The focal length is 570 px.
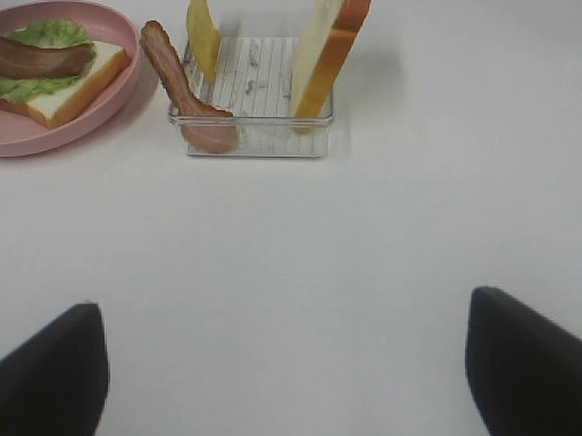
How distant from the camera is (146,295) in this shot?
401 millimetres

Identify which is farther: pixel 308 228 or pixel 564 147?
pixel 564 147

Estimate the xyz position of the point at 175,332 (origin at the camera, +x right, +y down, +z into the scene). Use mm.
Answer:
(-77, 76, 384)

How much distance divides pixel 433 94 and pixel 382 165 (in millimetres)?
102

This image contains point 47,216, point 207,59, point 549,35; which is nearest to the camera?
point 47,216

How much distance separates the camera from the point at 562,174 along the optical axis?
1.511ft

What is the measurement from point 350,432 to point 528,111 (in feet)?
1.057

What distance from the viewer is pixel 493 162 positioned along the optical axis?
1.537ft

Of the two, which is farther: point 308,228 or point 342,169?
point 342,169

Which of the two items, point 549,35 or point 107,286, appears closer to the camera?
point 107,286

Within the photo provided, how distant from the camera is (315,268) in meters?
0.411

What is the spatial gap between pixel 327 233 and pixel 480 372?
314 mm

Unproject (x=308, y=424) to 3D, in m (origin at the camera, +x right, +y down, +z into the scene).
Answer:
(0.010, 0.122, 0.347)

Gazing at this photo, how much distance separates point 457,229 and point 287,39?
275 millimetres

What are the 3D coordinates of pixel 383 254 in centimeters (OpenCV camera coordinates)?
(6.7, 2.7, 41.7)

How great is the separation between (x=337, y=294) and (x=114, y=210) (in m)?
0.188

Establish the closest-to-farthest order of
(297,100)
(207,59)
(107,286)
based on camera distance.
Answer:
(107,286)
(297,100)
(207,59)

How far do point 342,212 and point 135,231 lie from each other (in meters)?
0.160

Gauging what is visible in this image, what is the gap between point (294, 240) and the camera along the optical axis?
0.426 m

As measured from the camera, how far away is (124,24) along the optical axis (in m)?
0.551

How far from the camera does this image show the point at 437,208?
0.442 m

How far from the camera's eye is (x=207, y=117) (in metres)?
0.440

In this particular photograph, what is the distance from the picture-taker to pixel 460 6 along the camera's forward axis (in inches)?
23.71
